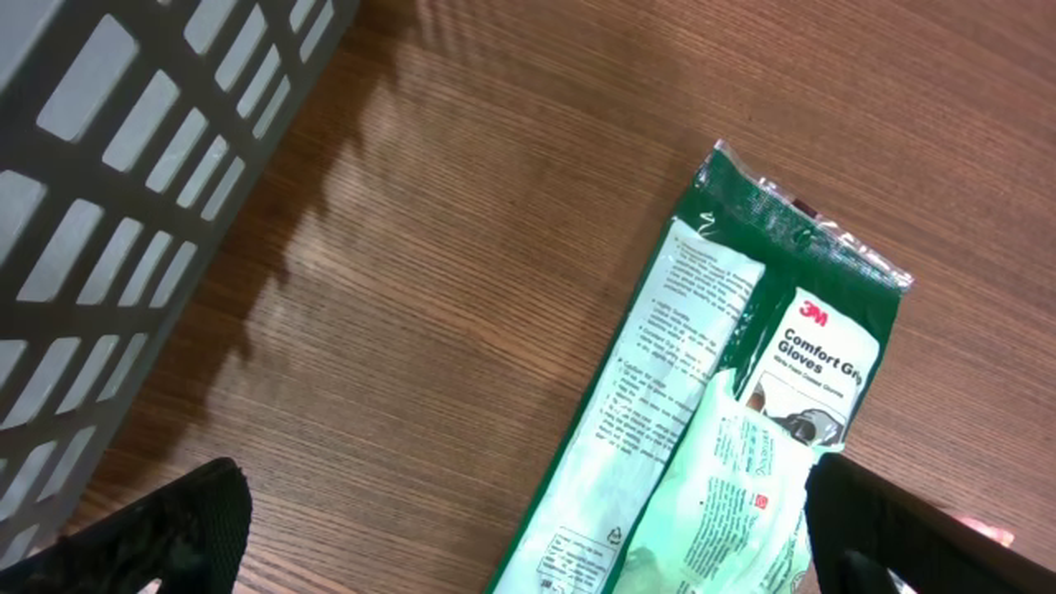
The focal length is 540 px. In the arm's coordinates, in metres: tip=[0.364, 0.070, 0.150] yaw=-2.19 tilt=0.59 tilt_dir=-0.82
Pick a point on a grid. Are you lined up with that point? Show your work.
Grid: at (155, 88)
Spot straight below the gripper: (481, 410)
Offset right in the picture ≈ -0.090 m
Offset up in the picture ≈ 0.090 m
Picture right, in the arm's axes = (cos(yaw), sin(yaw)) = (cos(-2.19), sin(-2.19)) = (-0.580, -0.814)
Picture up, in the arm's axes = (-sin(yaw), cos(yaw)) = (0.814, -0.580)
Move = offset right × picture right + offset up × picture up = -0.090 × (-0.580, -0.814) + 0.090 × (0.814, -0.580) = (0.125, 0.021) m
New position = tip + move = (0.364, 0.070) + (0.125, 0.021) = (0.489, 0.091) m
Distance to move = √(0.125² + 0.021²) = 0.127 m
Lined up (within 0.02 m)? 0.127 ≥ 0.02, so no
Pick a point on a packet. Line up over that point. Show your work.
Packet: at (764, 291)
Spot straight below the gripper: (481, 410)
Offset right in the picture ≈ 0.140 m
Offset up in the picture ≈ 0.060 m
Picture right, in the arm's axes = (cos(yaw), sin(yaw)) = (cos(-2.19), sin(-2.19)) = (-0.580, -0.814)
Picture up, in the arm's axes = (-sin(yaw), cos(yaw)) = (0.814, -0.580)
Move = offset right × picture right + offset up × picture up = 0.140 × (-0.580, -0.814) + 0.060 × (0.814, -0.580) = (-0.032, -0.149) m
New position = tip + move = (0.364, 0.070) + (-0.032, -0.149) = (0.332, -0.079) m
Distance to move = √((-0.032)² + (-0.149)²) = 0.152 m
Lined up before moving (within 0.02 m)? 0.152 ≥ 0.02, so no
